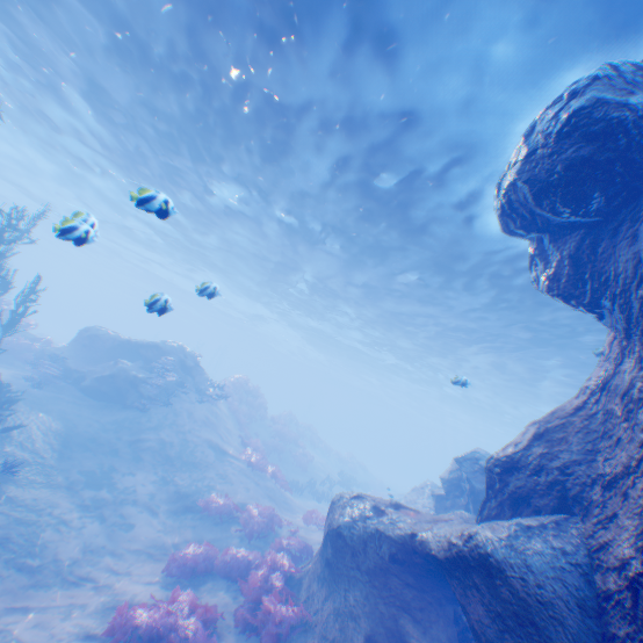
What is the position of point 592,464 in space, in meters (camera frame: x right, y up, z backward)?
(4.23, -2.24, -5.71)

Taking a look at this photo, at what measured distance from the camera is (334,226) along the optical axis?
1828 centimetres

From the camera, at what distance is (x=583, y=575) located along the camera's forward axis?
471 cm

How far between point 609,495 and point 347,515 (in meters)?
5.46

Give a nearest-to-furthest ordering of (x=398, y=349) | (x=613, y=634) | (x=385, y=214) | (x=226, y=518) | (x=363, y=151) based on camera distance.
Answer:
(x=613, y=634) < (x=363, y=151) < (x=226, y=518) < (x=385, y=214) < (x=398, y=349)

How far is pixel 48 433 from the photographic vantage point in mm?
13116

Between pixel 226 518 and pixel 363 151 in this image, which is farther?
pixel 226 518

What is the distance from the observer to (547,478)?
6241 millimetres

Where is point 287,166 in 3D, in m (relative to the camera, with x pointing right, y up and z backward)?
(-1.38, 6.30, -15.25)

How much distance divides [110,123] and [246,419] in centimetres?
1851

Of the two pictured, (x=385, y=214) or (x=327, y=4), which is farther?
(x=385, y=214)

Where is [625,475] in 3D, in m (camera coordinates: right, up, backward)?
(4.07, -2.06, -4.89)

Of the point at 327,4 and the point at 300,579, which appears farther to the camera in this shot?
the point at 300,579

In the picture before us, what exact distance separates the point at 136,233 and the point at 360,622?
1443 inches

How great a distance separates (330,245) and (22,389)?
1559cm

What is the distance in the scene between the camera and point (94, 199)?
3074cm

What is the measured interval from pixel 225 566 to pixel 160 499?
4.03 metres

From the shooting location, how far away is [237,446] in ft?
65.9

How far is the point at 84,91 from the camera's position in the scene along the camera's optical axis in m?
16.4

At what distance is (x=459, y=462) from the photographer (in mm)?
11904

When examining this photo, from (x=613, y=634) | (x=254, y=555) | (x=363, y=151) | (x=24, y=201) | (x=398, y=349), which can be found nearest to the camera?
(x=613, y=634)

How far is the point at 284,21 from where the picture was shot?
9.49m

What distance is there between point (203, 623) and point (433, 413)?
66.1 meters
